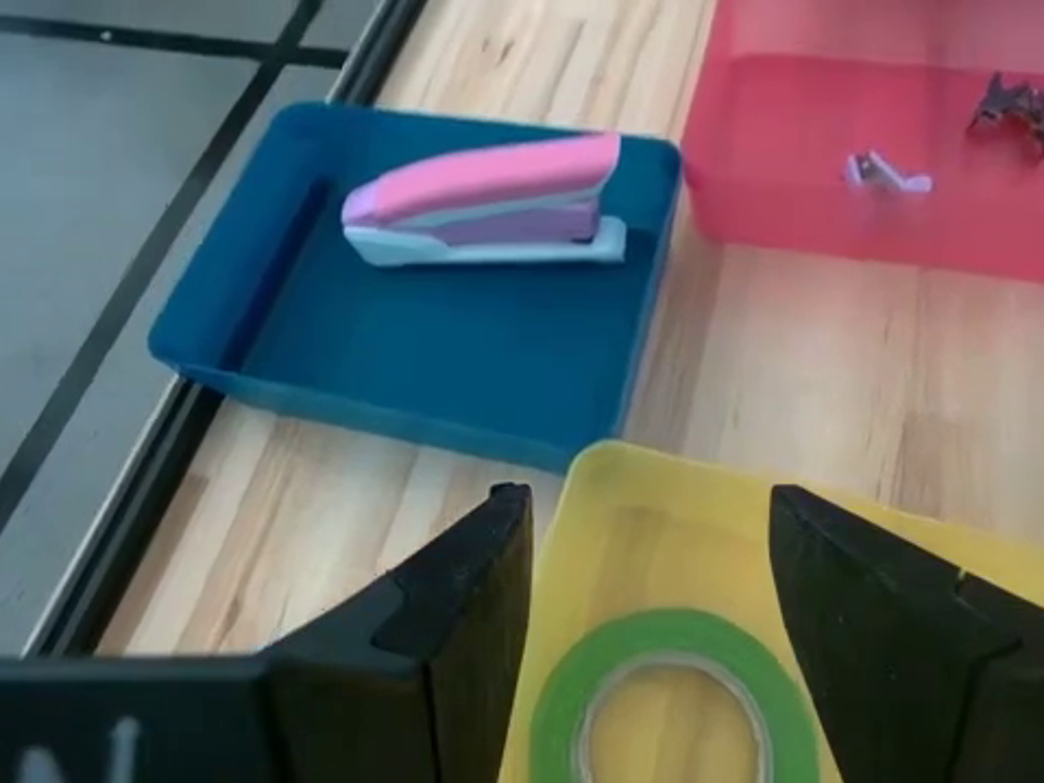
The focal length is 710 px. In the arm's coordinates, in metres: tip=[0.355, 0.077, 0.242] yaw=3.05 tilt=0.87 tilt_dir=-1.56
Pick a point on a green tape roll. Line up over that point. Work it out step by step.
Green tape roll: at (665, 635)
Spot straight below the gripper: (681, 702)
Gap right in the picture ≈ -0.005 m
Gap up in the picture ≈ 0.026 m
Picture right, in the arm's axes = (cos(yaw), sin(yaw)) = (cos(3.05), sin(3.05)) = (-0.996, 0.091)
Picture up, in the arm's axes = (-sin(yaw), cos(yaw)) = (-0.091, -0.996)
Move = gap right * picture right + gap up * picture up = -0.005 * (-0.996, 0.091) + 0.026 * (-0.091, -0.996) = (0.003, -0.026) m
Goal = tip + move = (0.355, 0.077) + (0.003, -0.026) = (0.358, 0.051) m
Distance to move = sqrt(0.003^2 + (-0.026)^2) = 0.026 m
Lined up before moving (within 0.02 m)? 0.026 >= 0.02, so no
